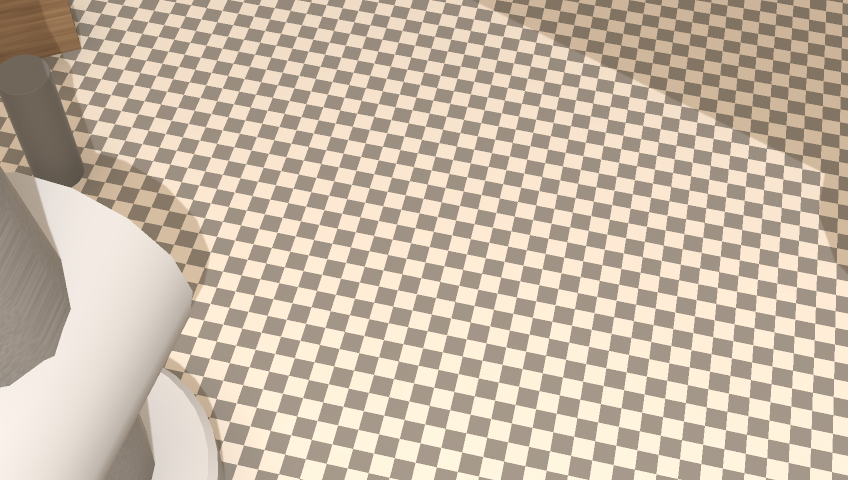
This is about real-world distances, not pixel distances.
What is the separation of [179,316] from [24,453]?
0.091 m

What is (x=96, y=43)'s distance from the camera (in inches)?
29.03

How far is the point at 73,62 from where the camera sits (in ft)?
2.387

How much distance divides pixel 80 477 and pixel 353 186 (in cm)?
29.6

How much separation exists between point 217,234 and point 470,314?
152 mm

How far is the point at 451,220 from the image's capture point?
66.4 cm

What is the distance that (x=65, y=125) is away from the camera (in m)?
0.640

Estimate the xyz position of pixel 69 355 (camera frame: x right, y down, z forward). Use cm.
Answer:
(-12.8, 4.2, 41.4)

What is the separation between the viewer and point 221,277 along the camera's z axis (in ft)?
2.095

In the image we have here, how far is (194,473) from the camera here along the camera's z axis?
535 mm

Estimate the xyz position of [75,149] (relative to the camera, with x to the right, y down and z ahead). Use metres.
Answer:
(-0.200, -0.052, 0.659)

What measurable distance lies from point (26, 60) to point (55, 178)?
7.6 centimetres

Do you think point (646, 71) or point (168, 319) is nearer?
point (168, 319)

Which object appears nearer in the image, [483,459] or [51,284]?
[51,284]

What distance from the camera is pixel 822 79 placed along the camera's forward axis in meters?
0.734

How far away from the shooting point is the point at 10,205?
382 mm

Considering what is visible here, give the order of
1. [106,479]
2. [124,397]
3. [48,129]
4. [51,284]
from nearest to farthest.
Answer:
1. [51,284]
2. [124,397]
3. [106,479]
4. [48,129]

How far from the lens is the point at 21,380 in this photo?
0.400m

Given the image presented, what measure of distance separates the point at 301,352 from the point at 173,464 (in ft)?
0.334

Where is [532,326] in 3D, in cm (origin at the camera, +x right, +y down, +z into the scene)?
(5.9, 4.7, 62.5)

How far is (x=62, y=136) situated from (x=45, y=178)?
1.32 inches

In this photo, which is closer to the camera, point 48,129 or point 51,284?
point 51,284

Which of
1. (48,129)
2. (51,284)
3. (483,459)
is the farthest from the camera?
(48,129)
